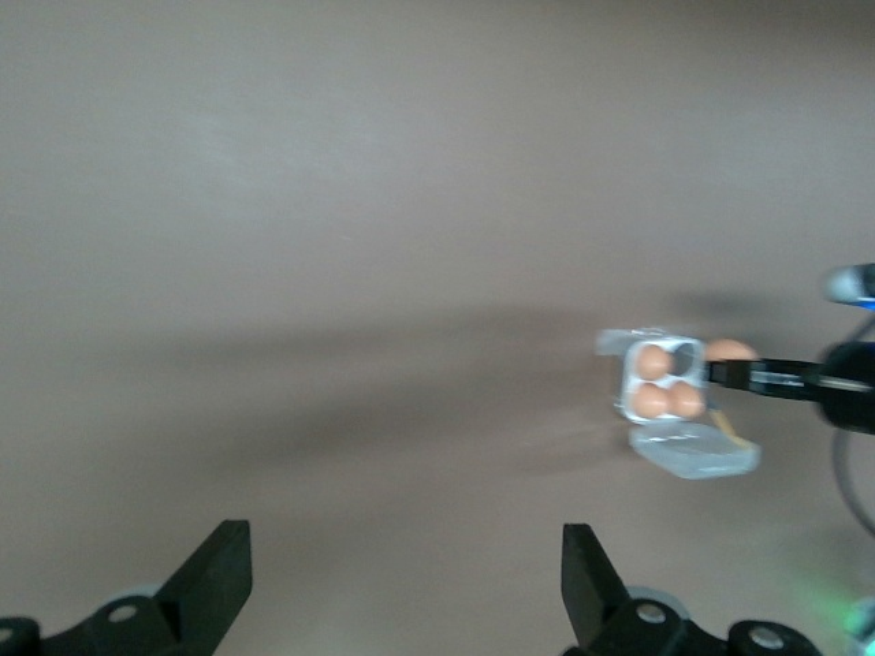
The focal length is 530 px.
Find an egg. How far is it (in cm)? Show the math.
Location: (651, 362)
Edges: (654, 345), (654, 379)
Size in the image = 379 - 345 = 34 px
Physical size: about 3.9 cm
Depth = focal length * physical size / size in the image = 530 * 3.9 / 34 = 60.8 cm
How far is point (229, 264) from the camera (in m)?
0.497
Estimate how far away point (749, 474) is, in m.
0.726
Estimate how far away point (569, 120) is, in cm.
55.9
